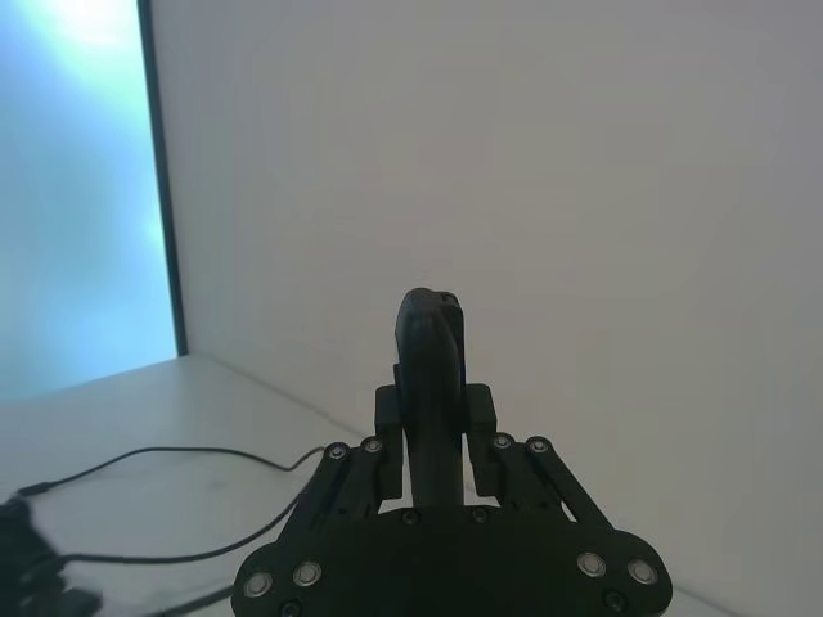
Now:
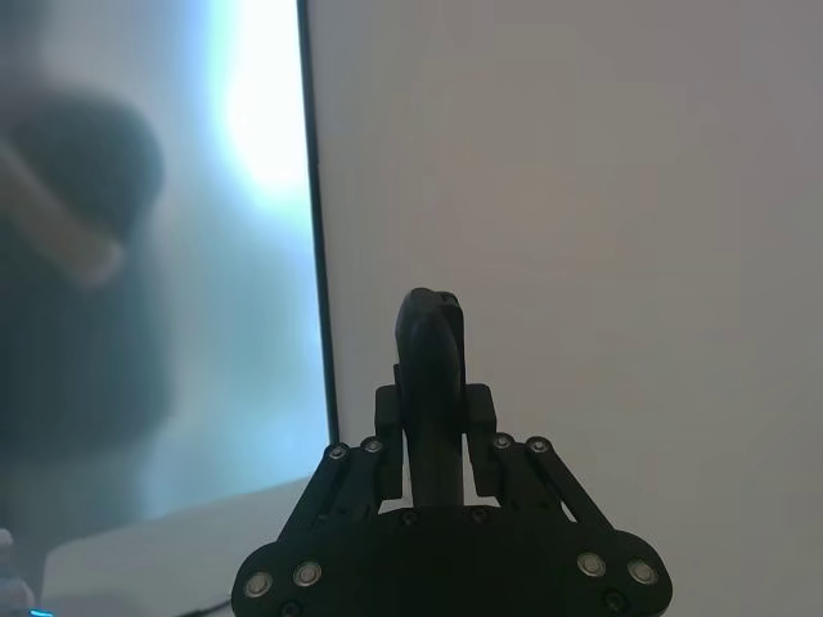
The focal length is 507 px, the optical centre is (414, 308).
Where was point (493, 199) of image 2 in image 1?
[347, 86]
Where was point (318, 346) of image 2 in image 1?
[158, 228]
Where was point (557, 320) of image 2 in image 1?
[401, 207]
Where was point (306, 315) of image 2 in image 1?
[144, 194]
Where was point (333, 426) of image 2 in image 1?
[178, 310]
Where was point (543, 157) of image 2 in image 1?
[397, 49]
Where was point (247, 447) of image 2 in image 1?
[81, 333]
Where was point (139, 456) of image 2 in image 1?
out of view
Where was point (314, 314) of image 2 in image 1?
[153, 193]
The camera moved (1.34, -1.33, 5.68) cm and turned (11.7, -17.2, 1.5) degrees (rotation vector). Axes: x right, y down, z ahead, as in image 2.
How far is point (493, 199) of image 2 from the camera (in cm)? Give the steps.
In image 1: (347, 86)
Lens distortion: small
Corrected for the turn = (347, 86) rotated by (-11.7, 17.2, -1.5) degrees = (496, 200)
Disparity in x = 496 - 493 = 3 px, too small to triangulate
Depth ~ 63.0 cm
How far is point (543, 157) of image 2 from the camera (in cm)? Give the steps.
In image 1: (397, 49)
Lens distortion: small
Corrected for the turn = (397, 49) rotated by (-11.7, 17.2, -1.5) degrees = (543, 162)
Disparity in y = 162 - 157 = 5 px, too small to triangulate
Depth ~ 55.7 cm
